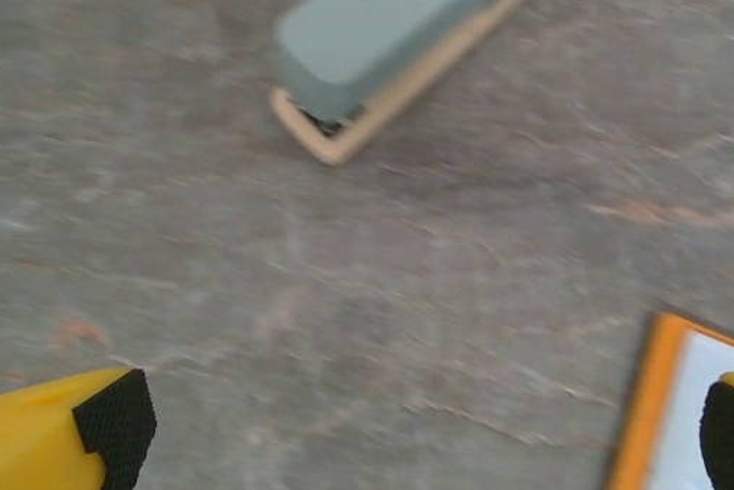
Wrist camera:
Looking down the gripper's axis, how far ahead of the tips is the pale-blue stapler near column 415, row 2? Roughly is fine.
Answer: Approx. 14 centimetres
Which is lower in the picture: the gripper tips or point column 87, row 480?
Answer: Point column 87, row 480
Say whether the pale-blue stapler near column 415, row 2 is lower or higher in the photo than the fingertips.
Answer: Higher
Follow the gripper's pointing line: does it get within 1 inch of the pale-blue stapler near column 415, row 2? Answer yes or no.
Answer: No
